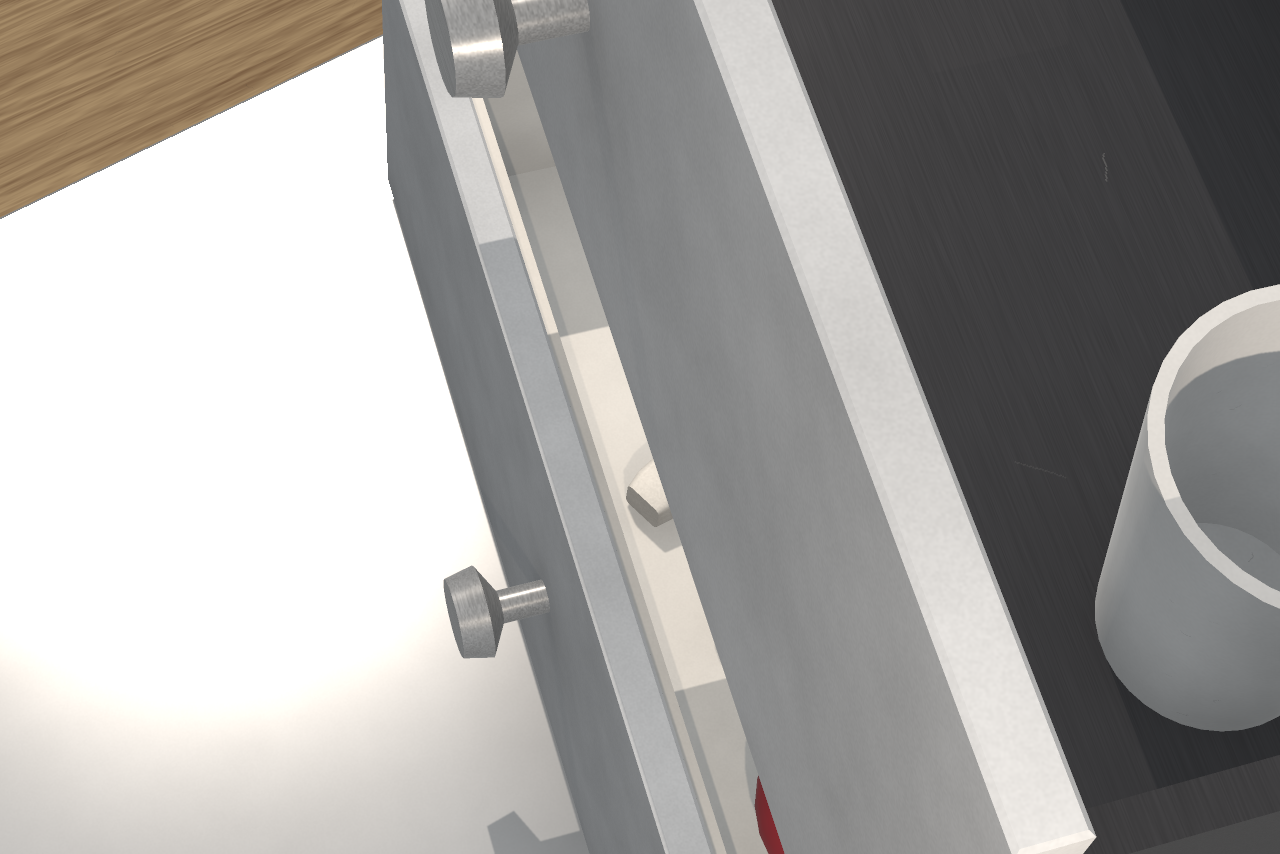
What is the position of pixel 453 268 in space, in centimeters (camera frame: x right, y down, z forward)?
(-5.7, -4.9, 76.6)

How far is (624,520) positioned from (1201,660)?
1.270ft

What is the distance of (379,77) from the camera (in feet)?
2.971

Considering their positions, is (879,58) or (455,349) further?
(455,349)

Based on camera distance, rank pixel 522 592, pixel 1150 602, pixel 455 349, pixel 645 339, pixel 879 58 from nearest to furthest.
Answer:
pixel 1150 602
pixel 645 339
pixel 879 58
pixel 522 592
pixel 455 349

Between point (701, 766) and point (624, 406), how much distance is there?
129 millimetres

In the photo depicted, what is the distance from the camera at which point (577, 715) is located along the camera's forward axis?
73.0 centimetres

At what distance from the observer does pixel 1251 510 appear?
19.62 inches

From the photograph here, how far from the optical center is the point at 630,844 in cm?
68.8

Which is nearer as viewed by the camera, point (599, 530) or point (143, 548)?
point (599, 530)

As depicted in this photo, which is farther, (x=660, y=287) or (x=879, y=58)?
(x=879, y=58)

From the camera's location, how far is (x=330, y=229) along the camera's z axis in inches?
34.48

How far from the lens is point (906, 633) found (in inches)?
14.07

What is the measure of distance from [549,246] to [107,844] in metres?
0.254

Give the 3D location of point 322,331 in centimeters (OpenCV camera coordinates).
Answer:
(-10.9, -3.3, 85.7)

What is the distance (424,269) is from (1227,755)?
1.356ft

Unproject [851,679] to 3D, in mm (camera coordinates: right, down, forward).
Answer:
(33, 40, 394)

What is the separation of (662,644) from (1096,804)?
33.5 centimetres

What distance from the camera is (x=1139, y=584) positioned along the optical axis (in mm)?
454

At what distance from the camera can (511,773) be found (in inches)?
31.18

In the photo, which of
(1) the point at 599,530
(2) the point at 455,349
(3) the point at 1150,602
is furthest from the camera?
(2) the point at 455,349

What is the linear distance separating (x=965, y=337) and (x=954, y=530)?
17.7 centimetres

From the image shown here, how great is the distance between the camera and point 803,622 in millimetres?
416
